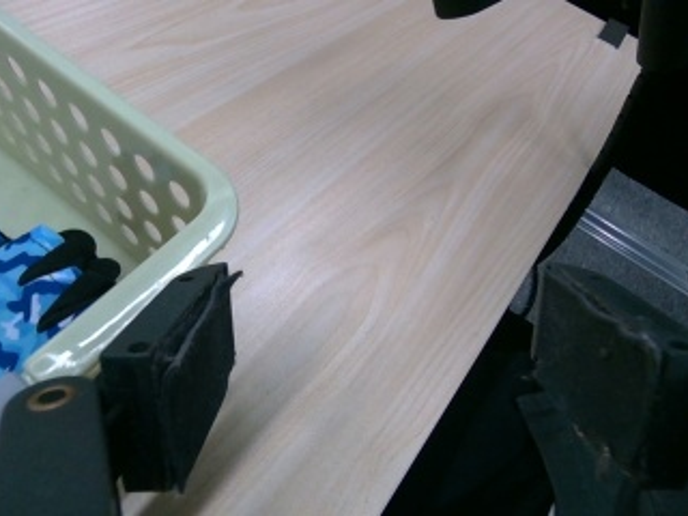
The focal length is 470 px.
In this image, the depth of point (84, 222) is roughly 0.204 metres.
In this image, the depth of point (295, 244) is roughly 0.225 metres.
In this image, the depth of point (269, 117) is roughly 0.271 metres.
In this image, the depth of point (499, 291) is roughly 0.234 metres.
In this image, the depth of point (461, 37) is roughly 0.372 metres.
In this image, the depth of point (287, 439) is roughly 0.174 metres.
